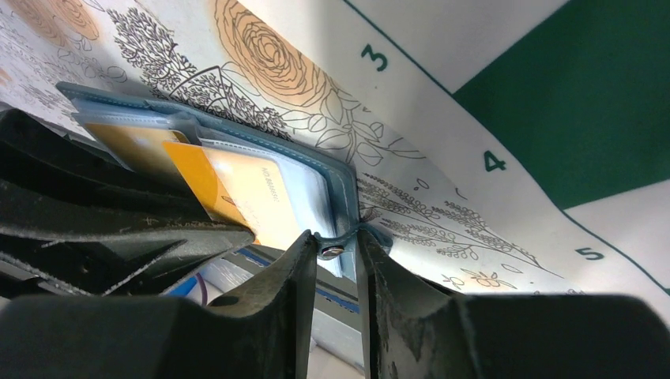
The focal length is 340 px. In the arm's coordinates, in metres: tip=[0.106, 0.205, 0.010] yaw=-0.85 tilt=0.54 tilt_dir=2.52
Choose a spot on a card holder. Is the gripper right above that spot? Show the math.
Card holder: at (338, 246)
Going straight down, the gripper lands at: (336, 235)
Gap right in the picture ≈ 0.002 m
Gap up in the picture ≈ -0.006 m
Picture right, in the arm's axes = (cos(yaw), sin(yaw)) = (cos(-0.85), sin(-0.85)) = (0.660, -0.751)
Picture up, in the arm's axes = (-sin(yaw), cos(yaw)) = (0.751, 0.660)
Move = gap right × picture right + gap up × picture up = 0.002 × (0.660, -0.751) + (-0.006) × (0.751, 0.660) = (-0.003, -0.005) m
Target = tip + move = (0.106, 0.205) + (-0.003, -0.005) = (0.103, 0.200) m
Distance to move = √((-0.003)² + (-0.005)²) = 0.006 m
Lined up (within 0.02 m)? 0.006 < 0.02, so yes
